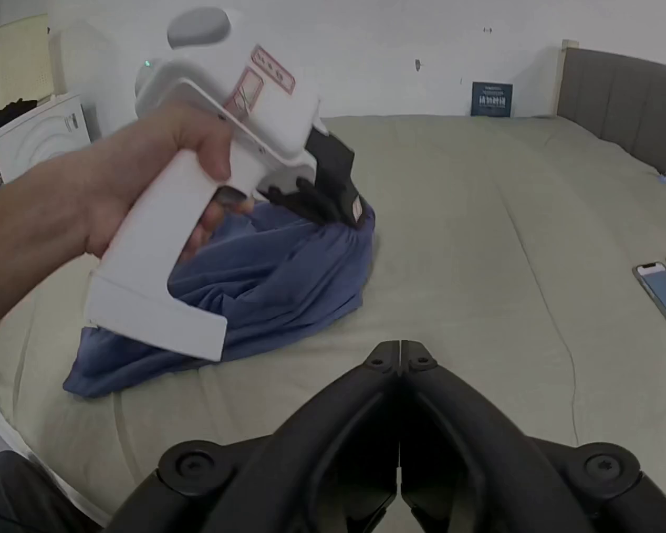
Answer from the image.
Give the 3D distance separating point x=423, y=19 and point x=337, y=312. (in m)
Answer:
1.077 m
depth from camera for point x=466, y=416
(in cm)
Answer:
6.5 cm
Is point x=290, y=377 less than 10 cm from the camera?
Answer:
no
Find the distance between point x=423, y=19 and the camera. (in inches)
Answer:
30.7 in
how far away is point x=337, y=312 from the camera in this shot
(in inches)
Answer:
12.5 in
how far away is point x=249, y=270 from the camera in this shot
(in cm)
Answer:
35.5 cm
